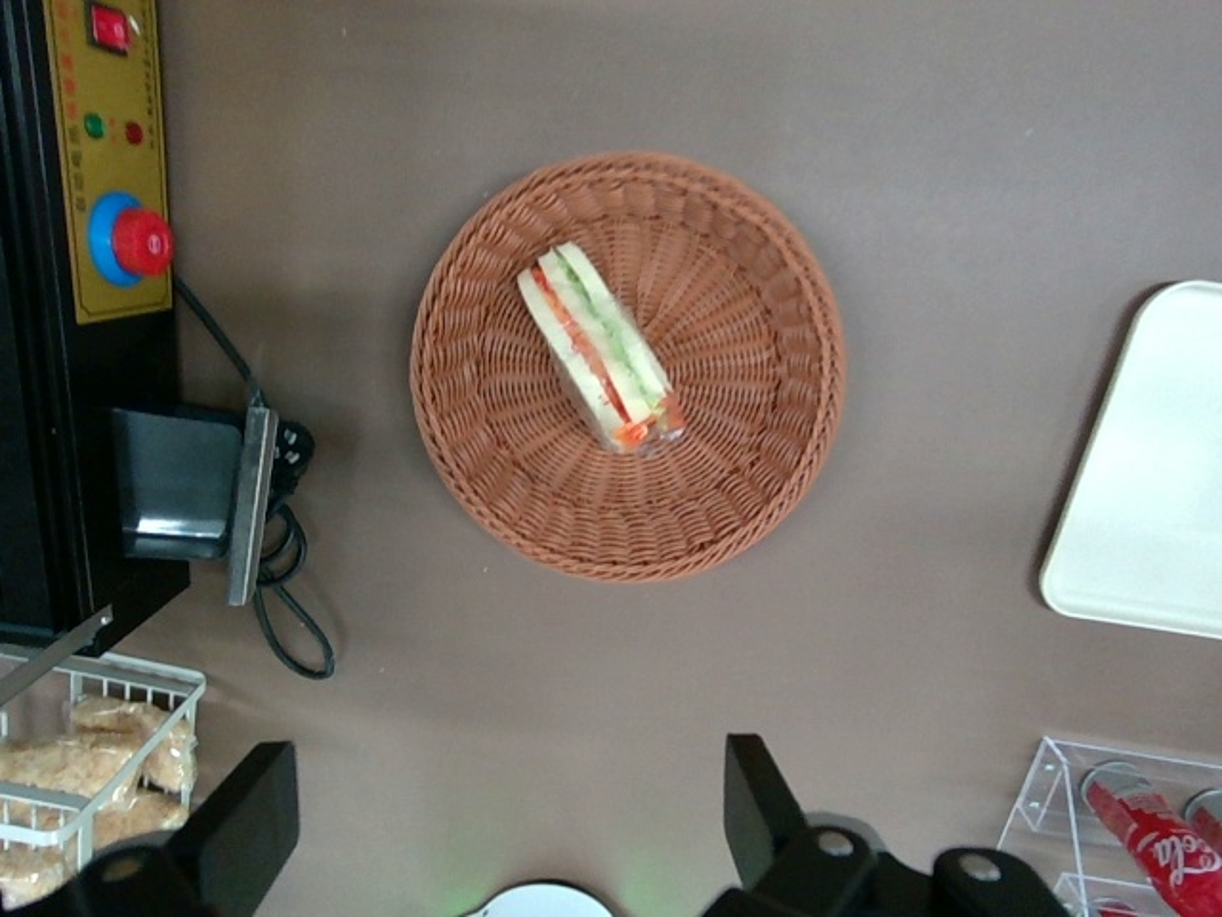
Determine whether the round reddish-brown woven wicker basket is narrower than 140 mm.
no

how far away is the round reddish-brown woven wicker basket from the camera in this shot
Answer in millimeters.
543 mm

